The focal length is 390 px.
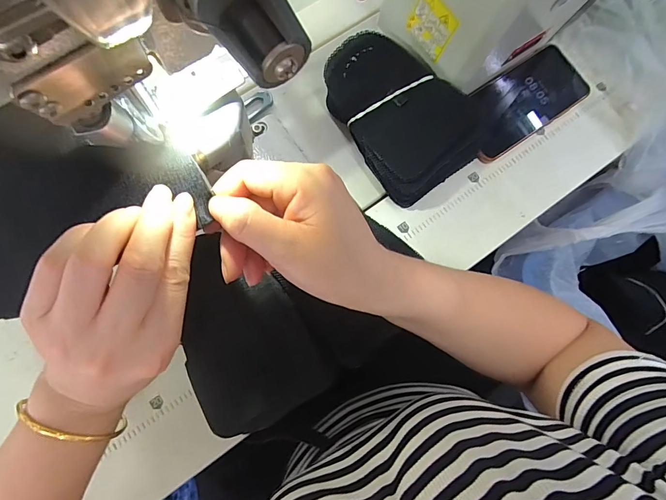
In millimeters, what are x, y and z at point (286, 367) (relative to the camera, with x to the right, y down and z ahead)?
(-40, 101, 331)

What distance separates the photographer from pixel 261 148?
39.6 centimetres

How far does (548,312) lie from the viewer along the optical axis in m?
0.316

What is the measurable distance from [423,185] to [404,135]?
0.166 feet

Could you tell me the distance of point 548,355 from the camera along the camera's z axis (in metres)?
0.305

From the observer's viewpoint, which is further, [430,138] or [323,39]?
[323,39]

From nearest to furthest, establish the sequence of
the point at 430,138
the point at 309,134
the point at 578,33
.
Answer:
the point at 430,138 < the point at 309,134 < the point at 578,33

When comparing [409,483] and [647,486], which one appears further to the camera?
[409,483]

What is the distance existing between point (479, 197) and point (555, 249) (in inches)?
7.67

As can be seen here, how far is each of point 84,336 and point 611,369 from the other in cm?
30.9

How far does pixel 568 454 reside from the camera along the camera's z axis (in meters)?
0.203

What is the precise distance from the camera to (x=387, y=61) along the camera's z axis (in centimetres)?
37.9

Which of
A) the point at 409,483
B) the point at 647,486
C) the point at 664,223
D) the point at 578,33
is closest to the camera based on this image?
the point at 647,486

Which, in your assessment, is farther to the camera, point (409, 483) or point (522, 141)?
point (522, 141)

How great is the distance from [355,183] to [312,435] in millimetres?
275

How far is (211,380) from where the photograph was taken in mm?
315

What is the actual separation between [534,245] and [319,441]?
15.37 inches

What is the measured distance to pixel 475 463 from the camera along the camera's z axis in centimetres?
20.6

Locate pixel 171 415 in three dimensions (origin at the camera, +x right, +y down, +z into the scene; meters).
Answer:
(-0.153, 0.156, 0.365)

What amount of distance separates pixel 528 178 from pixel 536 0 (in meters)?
0.188

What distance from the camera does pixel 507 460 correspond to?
0.203m

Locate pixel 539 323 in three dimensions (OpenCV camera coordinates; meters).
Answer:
(0.165, 0.059, 0.309)

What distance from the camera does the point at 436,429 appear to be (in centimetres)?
23.7
